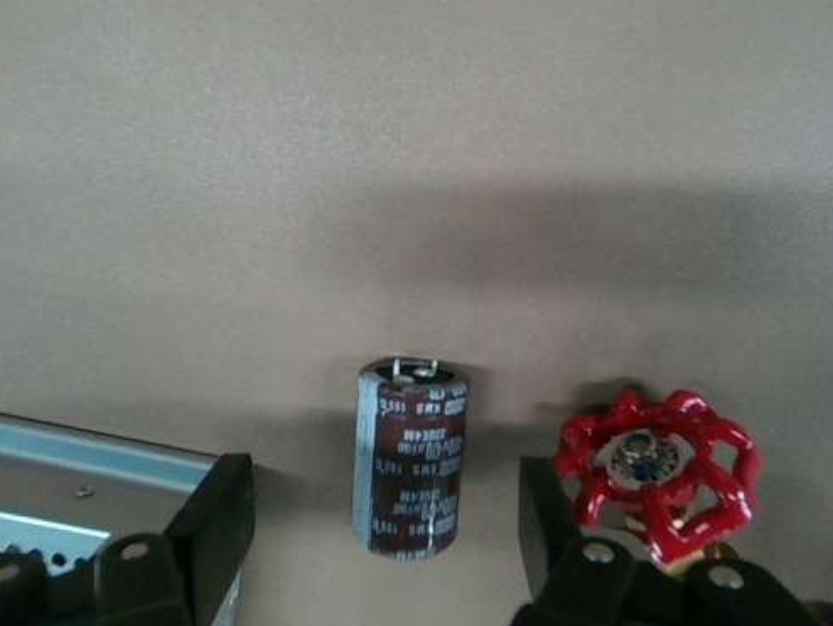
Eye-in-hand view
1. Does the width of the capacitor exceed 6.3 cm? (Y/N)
N
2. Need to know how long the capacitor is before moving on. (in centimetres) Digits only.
5.3
